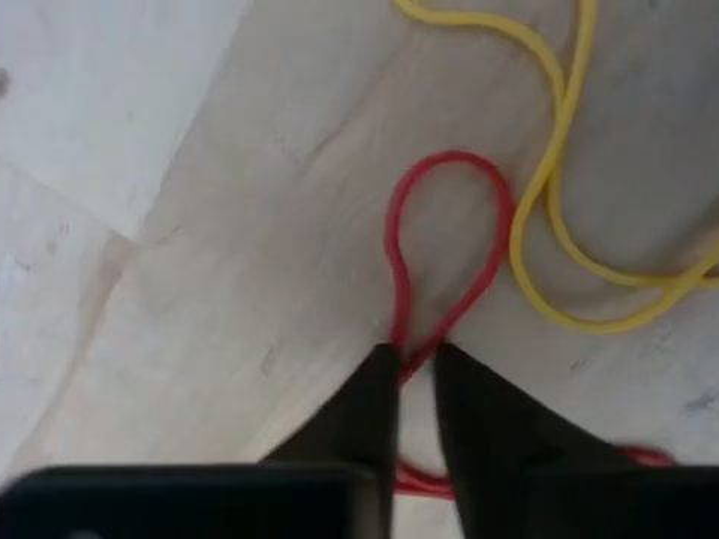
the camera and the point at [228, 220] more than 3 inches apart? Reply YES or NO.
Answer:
YES
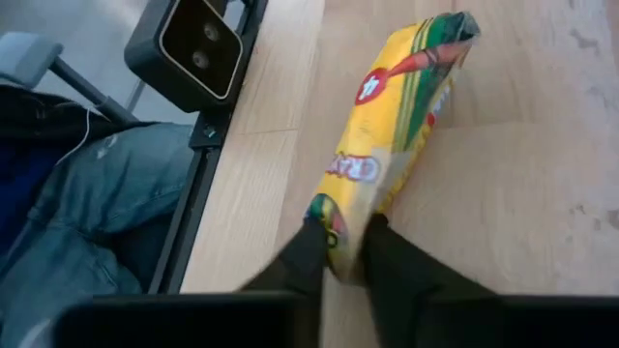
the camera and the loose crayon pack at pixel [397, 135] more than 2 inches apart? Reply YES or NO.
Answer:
YES
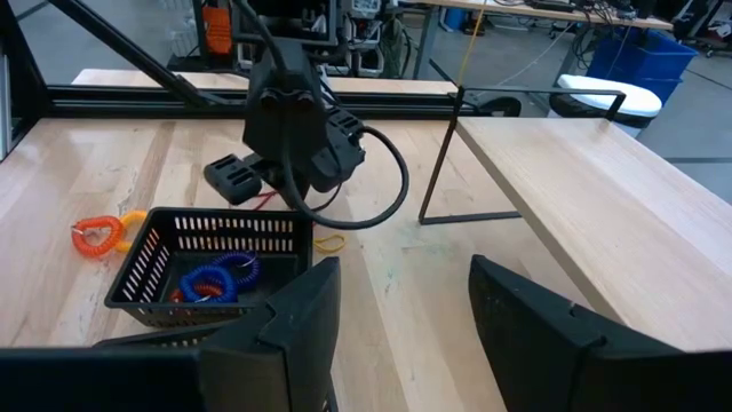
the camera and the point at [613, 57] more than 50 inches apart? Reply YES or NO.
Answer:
YES
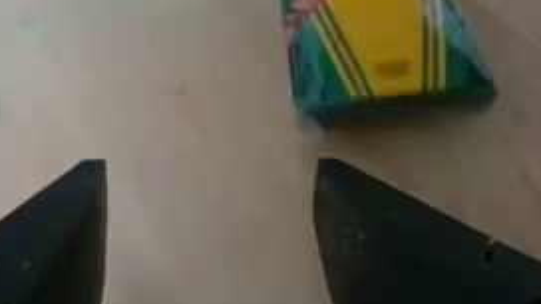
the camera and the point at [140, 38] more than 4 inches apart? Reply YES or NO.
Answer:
YES
